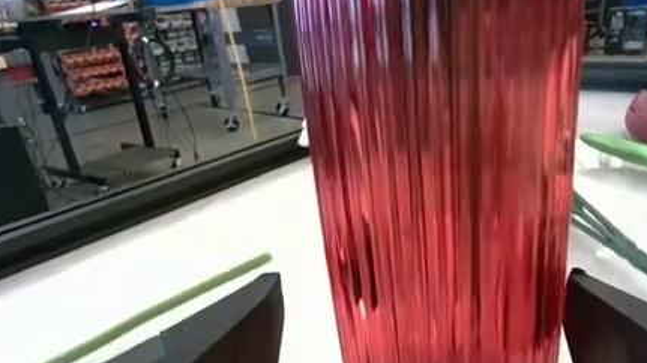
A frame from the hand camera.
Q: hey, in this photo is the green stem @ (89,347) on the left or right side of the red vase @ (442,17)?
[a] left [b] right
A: [a] left
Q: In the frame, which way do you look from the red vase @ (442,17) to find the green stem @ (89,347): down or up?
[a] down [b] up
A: [a] down
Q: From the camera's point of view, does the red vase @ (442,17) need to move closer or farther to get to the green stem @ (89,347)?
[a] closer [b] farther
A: [b] farther
